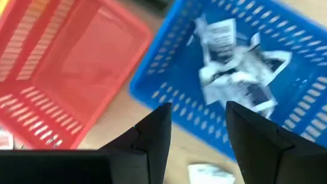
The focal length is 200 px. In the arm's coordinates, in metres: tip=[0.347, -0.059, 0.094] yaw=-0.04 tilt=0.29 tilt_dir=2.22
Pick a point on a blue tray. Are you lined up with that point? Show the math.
Blue tray: at (312, 56)
Where the gripper would land: (205, 85)
Error right in the image: about 0.091 m
Error up in the image: about 0.028 m
Image right, in the arm's axes = (cos(yaw), sin(yaw)) = (cos(-0.04), sin(-0.04)) = (0.999, -0.040)
Image up, in the arm's axes = (-sin(yaw), cos(yaw)) = (0.040, 0.999)
Move = error right * image right + error up * image up = 0.091 * (0.999, -0.040) + 0.028 * (0.040, 0.999) = (0.092, 0.024) m
New position = tip + move = (0.347, -0.059) + (0.092, 0.024) = (0.439, -0.035) m
Length of the move = sqrt(0.092^2 + 0.024^2) = 0.095 m
Lined up (within 0.02 m)? 0.095 >= 0.02, so no
